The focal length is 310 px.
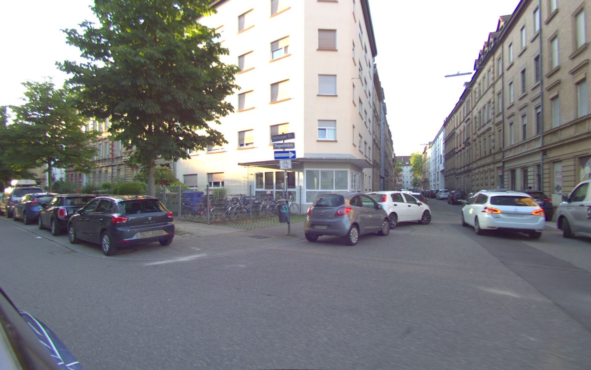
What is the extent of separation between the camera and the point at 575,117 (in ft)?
54.4

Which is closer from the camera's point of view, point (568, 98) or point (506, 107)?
point (568, 98)

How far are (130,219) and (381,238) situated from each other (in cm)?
734

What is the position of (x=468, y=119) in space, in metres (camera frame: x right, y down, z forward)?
(24.12, -8.48, 41.72)

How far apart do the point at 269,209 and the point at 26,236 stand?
10435mm

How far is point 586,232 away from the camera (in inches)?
365

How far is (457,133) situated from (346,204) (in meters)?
50.7

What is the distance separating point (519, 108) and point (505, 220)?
1991cm

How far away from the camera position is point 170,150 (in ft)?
32.2

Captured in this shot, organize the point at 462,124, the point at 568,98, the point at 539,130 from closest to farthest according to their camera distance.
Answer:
the point at 568,98
the point at 539,130
the point at 462,124

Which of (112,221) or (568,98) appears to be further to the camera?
(568,98)

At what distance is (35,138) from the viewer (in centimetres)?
1871

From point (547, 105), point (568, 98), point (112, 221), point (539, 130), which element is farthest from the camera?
point (539, 130)

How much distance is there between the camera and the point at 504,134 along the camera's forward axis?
2806cm

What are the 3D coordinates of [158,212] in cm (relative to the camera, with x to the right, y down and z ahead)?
(-351, 74, 815)

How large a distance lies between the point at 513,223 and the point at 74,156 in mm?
23026

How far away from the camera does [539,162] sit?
68.8ft

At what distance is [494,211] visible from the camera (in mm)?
9381

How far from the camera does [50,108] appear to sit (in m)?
18.3

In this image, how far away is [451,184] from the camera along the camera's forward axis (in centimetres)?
5815

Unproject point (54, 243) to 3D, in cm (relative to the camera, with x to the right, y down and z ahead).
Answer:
(-734, 180, 951)

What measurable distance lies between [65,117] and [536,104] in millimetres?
31258

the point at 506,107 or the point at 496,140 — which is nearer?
the point at 506,107
